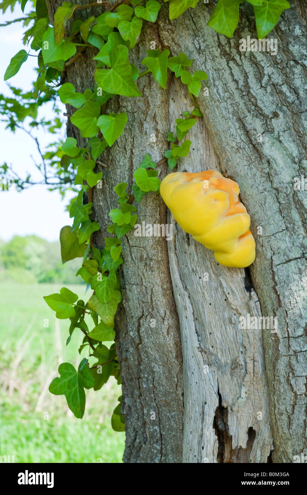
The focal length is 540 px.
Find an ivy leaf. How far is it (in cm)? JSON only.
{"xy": [73, 385], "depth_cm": 73.1}
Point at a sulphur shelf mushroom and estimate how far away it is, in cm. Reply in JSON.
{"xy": [211, 214], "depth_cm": 60.5}
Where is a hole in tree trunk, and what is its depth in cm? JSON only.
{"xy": [228, 438], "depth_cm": 66.4}
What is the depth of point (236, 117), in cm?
64.6
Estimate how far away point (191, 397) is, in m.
0.69
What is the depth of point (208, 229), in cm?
60.7
